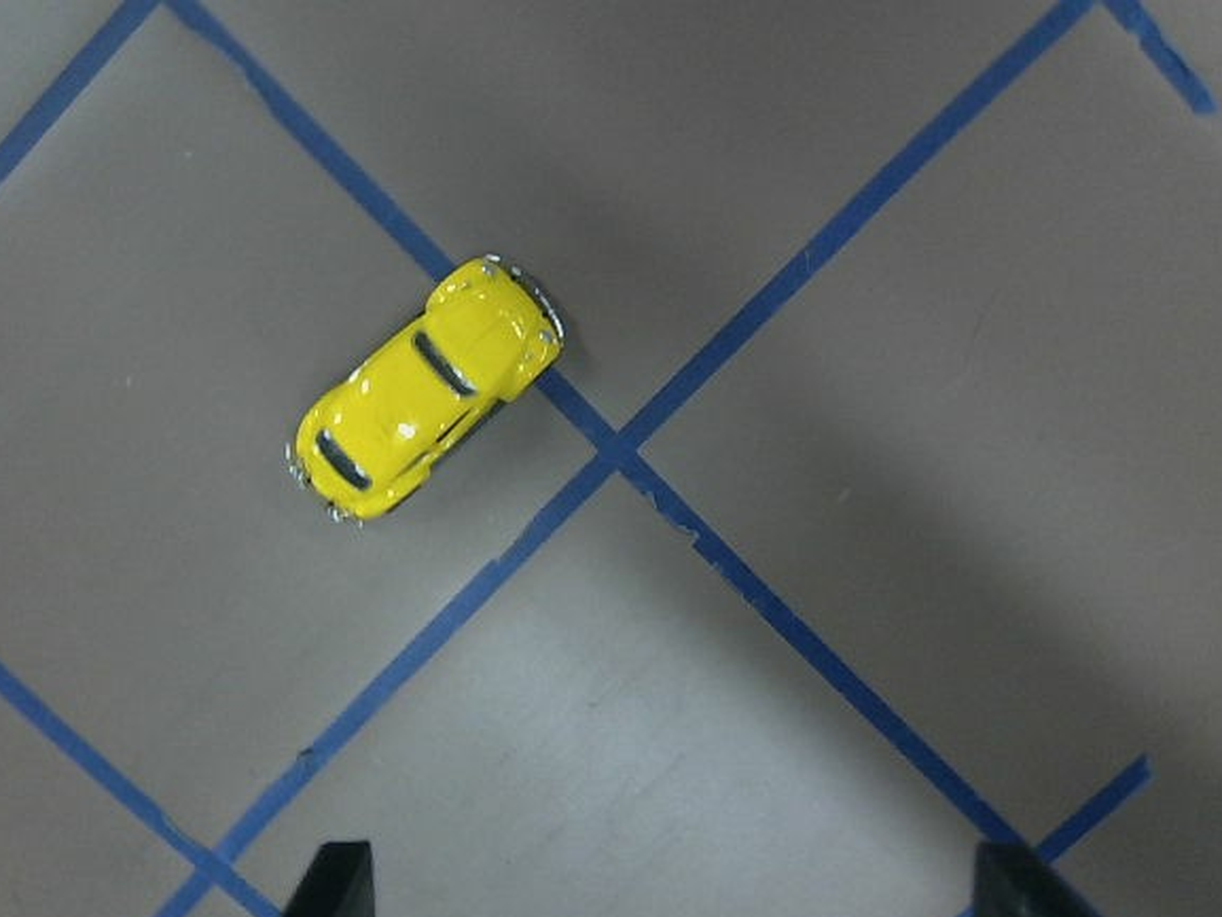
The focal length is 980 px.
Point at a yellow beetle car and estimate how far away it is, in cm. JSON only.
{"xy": [488, 333], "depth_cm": 33.0}
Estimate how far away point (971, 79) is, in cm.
33.8
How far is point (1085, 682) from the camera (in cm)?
37.1
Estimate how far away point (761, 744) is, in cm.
37.6
